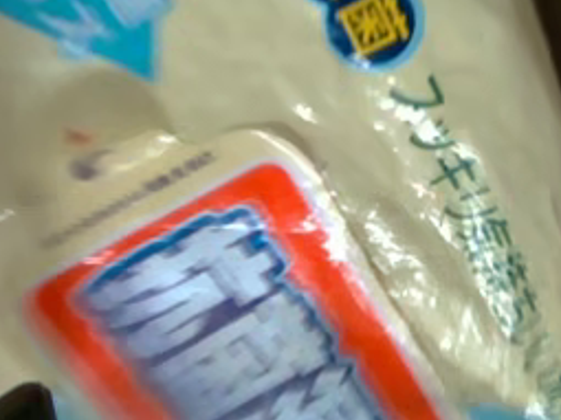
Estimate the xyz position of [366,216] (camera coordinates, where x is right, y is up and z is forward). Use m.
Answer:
(0.016, -0.001, 0.132)

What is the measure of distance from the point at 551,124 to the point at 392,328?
0.051 metres

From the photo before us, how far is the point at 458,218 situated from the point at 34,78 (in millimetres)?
78

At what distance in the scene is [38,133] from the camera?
4.83 inches

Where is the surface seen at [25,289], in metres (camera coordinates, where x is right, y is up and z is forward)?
(-0.046, -0.014, 0.134)

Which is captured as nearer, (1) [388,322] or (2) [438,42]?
(2) [438,42]

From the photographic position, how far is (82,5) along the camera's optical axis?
11.3cm

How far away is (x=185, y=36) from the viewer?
0.384 ft

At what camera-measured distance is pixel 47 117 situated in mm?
122

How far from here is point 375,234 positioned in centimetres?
13.4

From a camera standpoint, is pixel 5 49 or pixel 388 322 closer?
pixel 5 49

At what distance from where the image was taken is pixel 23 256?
131mm

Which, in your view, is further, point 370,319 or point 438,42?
point 370,319

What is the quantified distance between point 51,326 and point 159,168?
0.124 ft

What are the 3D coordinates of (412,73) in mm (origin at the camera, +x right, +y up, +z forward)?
(23, 24, 123)

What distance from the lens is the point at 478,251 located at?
136 millimetres

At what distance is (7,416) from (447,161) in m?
0.081

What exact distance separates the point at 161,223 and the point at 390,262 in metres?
0.043

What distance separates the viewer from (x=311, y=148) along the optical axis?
0.127m

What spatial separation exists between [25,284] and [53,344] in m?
0.013

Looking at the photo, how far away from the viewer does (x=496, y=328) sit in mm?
144
